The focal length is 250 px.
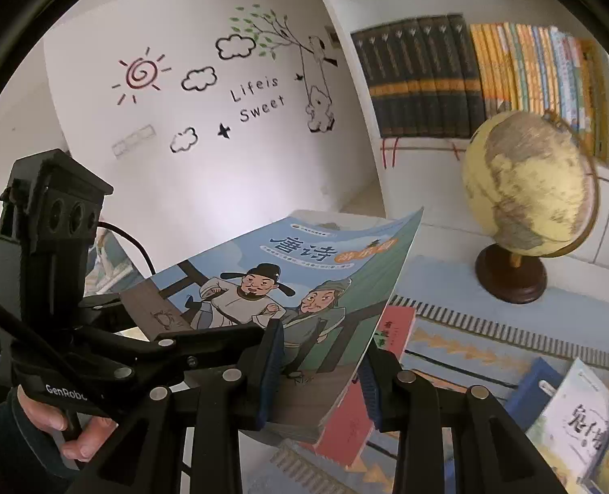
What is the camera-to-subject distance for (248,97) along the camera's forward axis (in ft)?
4.62

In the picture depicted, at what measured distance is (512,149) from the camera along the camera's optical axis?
17.4cm

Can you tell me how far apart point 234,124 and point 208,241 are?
75.1cm

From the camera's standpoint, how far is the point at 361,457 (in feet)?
0.64

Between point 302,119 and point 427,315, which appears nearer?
point 427,315

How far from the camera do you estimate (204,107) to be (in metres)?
1.23

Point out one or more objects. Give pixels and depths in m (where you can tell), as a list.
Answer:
- table (452,286): 0.342 m
- orange band (422,86)

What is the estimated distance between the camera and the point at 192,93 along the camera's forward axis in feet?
3.74

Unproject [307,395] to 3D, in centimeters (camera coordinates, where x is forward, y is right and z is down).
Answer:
(8.6, 0.1, 5.8)

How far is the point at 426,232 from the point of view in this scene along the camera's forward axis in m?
0.47

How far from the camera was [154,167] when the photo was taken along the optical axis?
1108 mm

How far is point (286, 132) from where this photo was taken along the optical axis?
1.69m

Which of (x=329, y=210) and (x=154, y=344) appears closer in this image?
(x=154, y=344)

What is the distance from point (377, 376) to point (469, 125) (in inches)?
17.29

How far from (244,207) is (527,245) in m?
1.53

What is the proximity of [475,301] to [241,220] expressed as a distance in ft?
4.76

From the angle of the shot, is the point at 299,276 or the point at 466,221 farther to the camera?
the point at 466,221

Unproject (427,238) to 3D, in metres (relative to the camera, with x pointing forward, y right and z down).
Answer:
(0.458, 0.246, -0.021)
